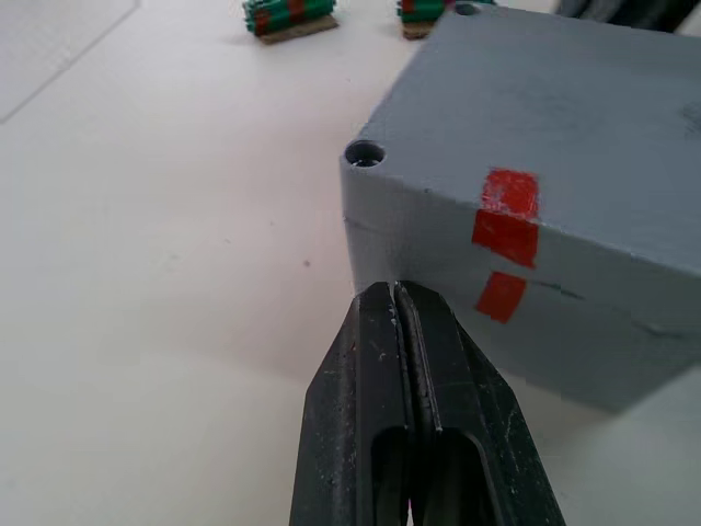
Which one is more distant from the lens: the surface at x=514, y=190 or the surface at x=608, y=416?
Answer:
surface at x=608, y=416
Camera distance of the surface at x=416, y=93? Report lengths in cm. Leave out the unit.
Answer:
8.7
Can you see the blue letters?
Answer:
No
